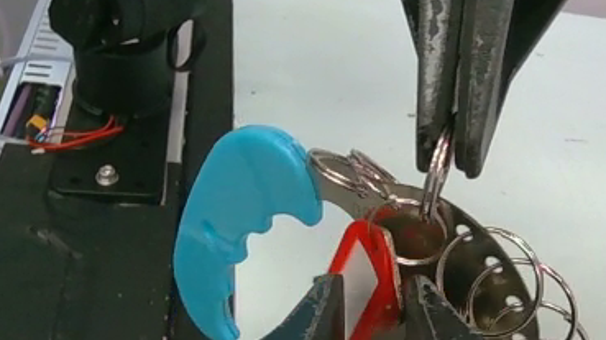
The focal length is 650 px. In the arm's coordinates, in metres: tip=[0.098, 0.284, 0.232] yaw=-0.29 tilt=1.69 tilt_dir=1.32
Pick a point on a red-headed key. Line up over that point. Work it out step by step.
Red-headed key: pixel (365, 257)
Where the gripper would land: (373, 288)
Error right in the image: about -0.004 m
Error up in the image: about 0.003 m
Image right, in the arm's axes = (cos(yaw), sin(yaw)) = (cos(-0.29), sin(-0.29)) = (0.958, -0.286)
Image up, in the arm's axes = (-sin(yaw), cos(yaw)) = (0.286, 0.958)
Move = error right * image right + error up * image up = -0.004 * (0.958, -0.286) + 0.003 * (0.286, 0.958) = (-0.003, 0.004) m
Target = tip + move = (0.098, 0.284) + (-0.003, 0.004) = (0.095, 0.288) m
Distance to move = sqrt((-0.003)^2 + 0.004^2) = 0.005 m
Lined up before moving (within 0.02 m)? 0.005 < 0.02, so yes
